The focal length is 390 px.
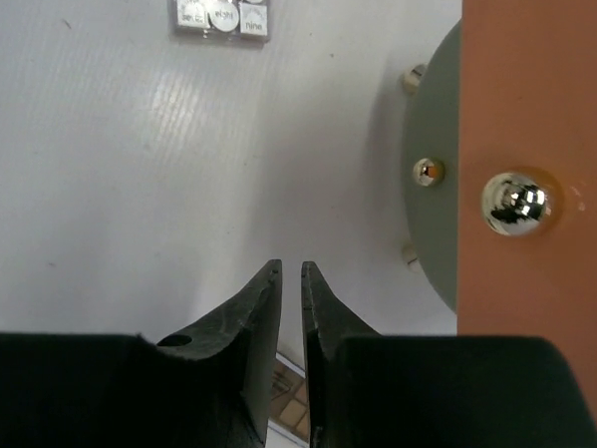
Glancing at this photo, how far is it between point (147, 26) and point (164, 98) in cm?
4.5

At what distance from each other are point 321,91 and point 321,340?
0.850 feet

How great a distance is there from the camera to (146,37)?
0.248 m

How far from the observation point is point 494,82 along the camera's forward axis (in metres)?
0.129

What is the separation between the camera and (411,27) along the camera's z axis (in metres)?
0.327

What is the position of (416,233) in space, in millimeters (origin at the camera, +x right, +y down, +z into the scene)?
(98, 8, 325)

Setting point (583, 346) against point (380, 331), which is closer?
point (583, 346)

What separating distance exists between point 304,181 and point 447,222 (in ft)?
0.366

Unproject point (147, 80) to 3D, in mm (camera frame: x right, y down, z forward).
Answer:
(-98, -93, 252)

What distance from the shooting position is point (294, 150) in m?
0.299

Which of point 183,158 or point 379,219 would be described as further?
point 379,219

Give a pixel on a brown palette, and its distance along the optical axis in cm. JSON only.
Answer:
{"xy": [295, 407], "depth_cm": 31.9}

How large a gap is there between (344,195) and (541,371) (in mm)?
292

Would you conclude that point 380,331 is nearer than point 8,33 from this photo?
No

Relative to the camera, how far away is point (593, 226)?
0.347ft

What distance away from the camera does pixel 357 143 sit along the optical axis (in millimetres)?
320

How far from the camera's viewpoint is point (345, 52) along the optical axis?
306 millimetres

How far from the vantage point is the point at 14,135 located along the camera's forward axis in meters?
0.228
